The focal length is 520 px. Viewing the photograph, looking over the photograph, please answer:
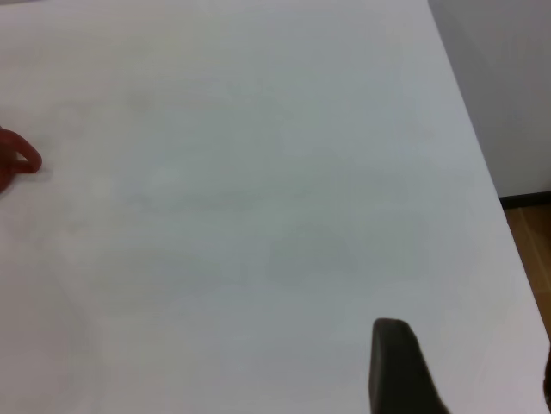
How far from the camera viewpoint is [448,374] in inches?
17.96

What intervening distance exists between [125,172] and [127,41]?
197mm

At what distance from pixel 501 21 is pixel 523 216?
89.4 cm

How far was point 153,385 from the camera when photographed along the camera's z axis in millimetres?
453

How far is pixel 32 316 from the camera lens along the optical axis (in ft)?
1.588

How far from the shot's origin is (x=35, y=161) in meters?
0.552

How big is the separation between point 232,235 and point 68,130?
0.228m

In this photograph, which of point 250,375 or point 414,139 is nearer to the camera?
point 250,375

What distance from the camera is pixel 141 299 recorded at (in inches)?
19.35

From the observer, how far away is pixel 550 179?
140.0cm

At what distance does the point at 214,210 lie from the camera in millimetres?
539

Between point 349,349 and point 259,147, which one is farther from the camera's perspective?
point 259,147

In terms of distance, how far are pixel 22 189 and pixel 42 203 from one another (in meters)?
0.030

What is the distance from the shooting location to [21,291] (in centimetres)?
49.6

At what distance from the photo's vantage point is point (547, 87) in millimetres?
1045

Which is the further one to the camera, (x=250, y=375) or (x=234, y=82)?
(x=234, y=82)

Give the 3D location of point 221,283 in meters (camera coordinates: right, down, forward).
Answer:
(-0.047, 0.069, 0.499)

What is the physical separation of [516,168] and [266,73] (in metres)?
0.946

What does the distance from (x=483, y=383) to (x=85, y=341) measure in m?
0.349

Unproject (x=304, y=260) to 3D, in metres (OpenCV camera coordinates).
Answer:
(0.033, 0.047, 0.511)

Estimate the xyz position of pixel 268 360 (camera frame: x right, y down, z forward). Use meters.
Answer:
(-0.002, 0.132, 0.463)
